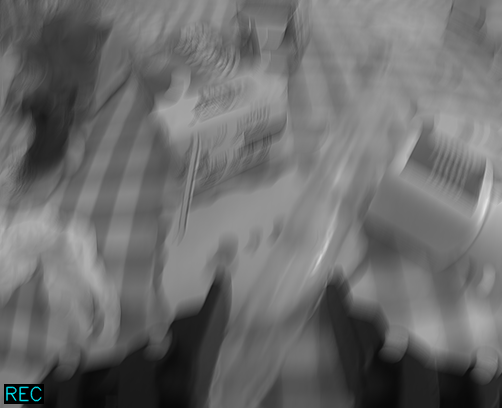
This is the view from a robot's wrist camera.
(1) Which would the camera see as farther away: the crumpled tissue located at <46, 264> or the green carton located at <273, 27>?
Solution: green carton
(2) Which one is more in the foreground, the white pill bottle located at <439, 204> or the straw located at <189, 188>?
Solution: white pill bottle
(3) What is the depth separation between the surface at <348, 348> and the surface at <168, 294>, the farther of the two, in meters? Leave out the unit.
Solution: 0.058
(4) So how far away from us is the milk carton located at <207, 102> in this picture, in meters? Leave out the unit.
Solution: 0.150
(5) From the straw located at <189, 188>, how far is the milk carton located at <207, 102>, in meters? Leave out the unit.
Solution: 0.044
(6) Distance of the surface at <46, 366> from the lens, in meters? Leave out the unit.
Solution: 0.117
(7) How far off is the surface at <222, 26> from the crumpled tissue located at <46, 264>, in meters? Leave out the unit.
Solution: 0.293
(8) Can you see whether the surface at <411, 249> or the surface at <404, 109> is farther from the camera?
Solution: surface at <404, 109>
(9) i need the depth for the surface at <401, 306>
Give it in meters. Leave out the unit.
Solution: 0.122
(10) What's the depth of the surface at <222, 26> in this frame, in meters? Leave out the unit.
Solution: 0.302
